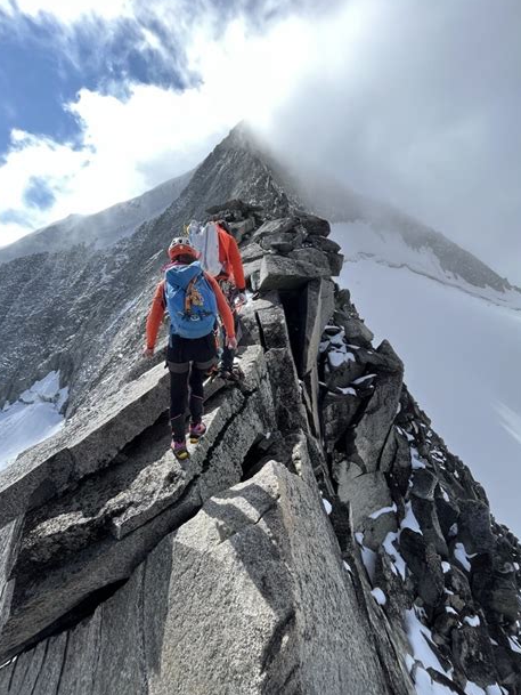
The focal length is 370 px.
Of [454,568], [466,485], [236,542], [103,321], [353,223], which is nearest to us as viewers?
[236,542]

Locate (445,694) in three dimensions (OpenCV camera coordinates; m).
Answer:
(3.61, 6.77, 7.26)

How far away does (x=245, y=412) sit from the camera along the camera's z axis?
5.69 metres

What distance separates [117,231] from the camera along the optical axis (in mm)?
66352

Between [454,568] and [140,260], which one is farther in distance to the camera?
[140,260]

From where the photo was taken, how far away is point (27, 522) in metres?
4.10

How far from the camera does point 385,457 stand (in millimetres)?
11638

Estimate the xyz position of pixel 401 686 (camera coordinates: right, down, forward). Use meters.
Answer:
(1.84, 4.40, 4.83)

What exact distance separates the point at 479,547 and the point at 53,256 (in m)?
73.1

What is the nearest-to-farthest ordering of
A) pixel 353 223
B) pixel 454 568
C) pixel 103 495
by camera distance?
1. pixel 103 495
2. pixel 454 568
3. pixel 353 223

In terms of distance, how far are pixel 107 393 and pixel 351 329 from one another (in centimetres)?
799

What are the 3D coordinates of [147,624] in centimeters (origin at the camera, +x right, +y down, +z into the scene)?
(-108, 266, 356)

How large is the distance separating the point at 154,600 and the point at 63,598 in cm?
104

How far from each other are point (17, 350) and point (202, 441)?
5519 centimetres

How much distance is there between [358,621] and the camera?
4482mm

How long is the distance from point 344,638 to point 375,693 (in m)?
0.85

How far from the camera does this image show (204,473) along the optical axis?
15.1 ft

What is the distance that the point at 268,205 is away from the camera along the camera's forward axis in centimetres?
2615

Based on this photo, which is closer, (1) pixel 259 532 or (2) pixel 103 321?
(1) pixel 259 532

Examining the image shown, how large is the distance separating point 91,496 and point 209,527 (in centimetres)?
161

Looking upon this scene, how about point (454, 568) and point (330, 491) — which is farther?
point (454, 568)

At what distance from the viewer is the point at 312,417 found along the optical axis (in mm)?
8949

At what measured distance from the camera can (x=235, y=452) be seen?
518 cm
